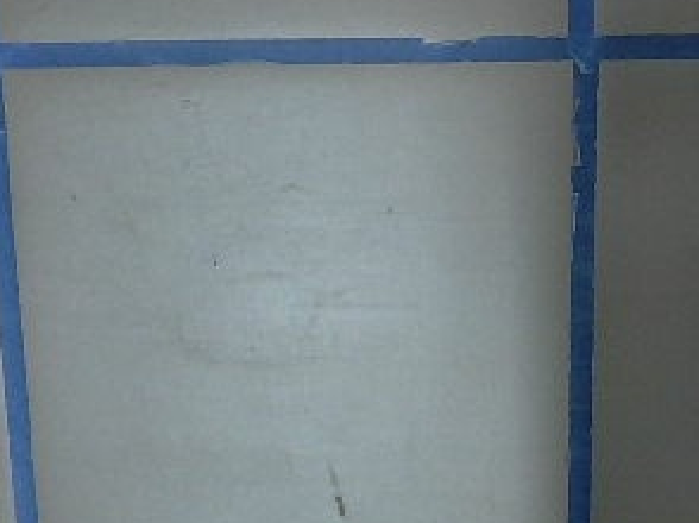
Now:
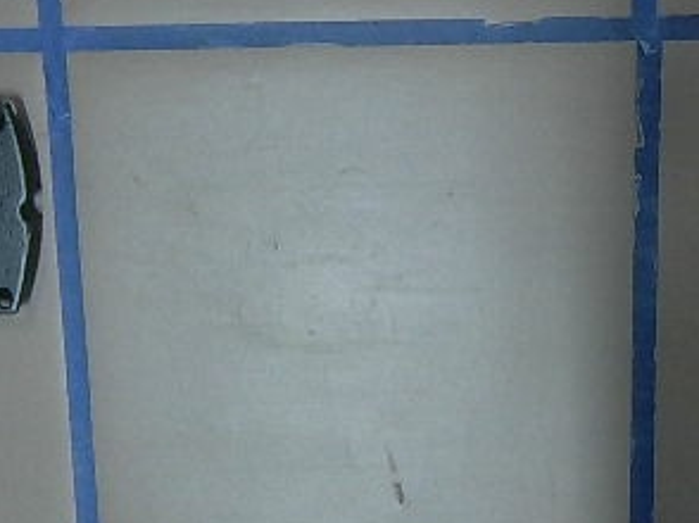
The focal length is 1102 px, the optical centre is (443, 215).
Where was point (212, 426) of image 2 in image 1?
[153, 442]
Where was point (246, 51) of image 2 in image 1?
[183, 68]
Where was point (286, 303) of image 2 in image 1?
[226, 319]
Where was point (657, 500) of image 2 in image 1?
[595, 510]
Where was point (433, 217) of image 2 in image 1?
[373, 234]
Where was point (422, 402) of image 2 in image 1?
[363, 417]
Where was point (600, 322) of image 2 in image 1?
[538, 337]
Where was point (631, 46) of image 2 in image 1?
[568, 65]
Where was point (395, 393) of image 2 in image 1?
[337, 408]
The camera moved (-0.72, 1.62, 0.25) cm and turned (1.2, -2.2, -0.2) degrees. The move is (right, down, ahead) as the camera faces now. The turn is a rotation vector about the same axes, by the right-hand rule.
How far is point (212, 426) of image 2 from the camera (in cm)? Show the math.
Same point in image 1: (153, 442)
Lens distortion: small
With the camera's turn undone = (153, 442) rotated by (-1.2, 2.2, 0.2) degrees = (196, 463)
Parallax in y = 463 - 426 = 37 px
Pixels from centre = 463 - 215 = 248 px
Depth = (focal length * move down - pixels from centre * move ahead) / parallax = (1102 * 1.62 - 248 * 0.25) / 37 = (1785.24 - 62) / 37 = 1723.24 / 37 = 46.6 cm
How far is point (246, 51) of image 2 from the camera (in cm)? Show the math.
Same point in image 1: (183, 68)
Lens distortion: small
With the camera's turn undone = (183, 68) rotated by (-1.2, 2.2, 0.2) degrees = (228, 92)
Parallax in y = 92 - 51 = 41 px
Pixels from centre = 92 - 215 = -123 px
Depth = (focal length * move down - pixels from centre * move ahead) / parallax = (1102 * 1.62 - (-123) * 0.25) / 41 = (1785.24 - (-30.75)) / 41 = 1815.99 / 41 = 44.3 cm
